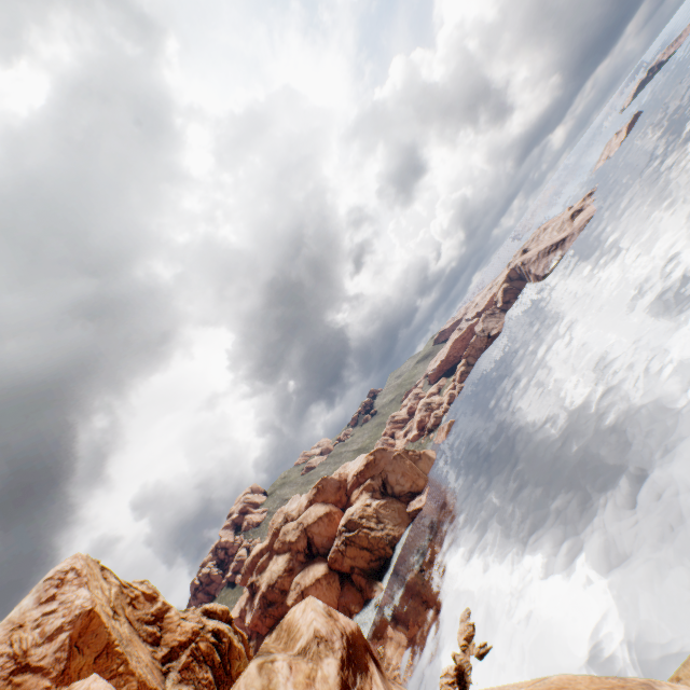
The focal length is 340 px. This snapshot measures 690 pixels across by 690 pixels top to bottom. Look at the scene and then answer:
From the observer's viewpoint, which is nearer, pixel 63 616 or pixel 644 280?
pixel 63 616

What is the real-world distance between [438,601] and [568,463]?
108 ft

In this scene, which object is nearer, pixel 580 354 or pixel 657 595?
pixel 657 595

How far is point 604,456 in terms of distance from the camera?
45000 millimetres

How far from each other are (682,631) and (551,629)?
45.0 feet

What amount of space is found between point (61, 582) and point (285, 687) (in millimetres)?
43614

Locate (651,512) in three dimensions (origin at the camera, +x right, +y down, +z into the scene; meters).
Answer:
(30.42, 16.63, 34.22)

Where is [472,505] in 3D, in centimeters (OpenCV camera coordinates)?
(2611, 3272, 7050)

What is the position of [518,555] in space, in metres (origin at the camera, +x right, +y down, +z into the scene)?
(24.17, 29.44, 48.19)

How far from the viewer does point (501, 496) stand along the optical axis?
62219 millimetres

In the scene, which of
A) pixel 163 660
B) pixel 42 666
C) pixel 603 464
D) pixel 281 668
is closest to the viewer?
pixel 281 668

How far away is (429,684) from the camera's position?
48312 millimetres

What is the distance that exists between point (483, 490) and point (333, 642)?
76728 millimetres

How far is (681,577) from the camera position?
28.3m

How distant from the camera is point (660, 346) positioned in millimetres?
48406

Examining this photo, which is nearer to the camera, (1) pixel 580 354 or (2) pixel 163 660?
(2) pixel 163 660

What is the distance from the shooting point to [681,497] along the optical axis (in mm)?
32406

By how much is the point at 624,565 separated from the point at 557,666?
11.6 meters

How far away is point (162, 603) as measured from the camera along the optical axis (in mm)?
40125

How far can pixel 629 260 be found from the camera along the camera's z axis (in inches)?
2968

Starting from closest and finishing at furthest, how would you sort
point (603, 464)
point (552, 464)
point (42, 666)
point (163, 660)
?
point (42, 666)
point (163, 660)
point (603, 464)
point (552, 464)

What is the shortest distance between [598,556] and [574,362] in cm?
4199

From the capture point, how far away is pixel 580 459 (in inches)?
1923
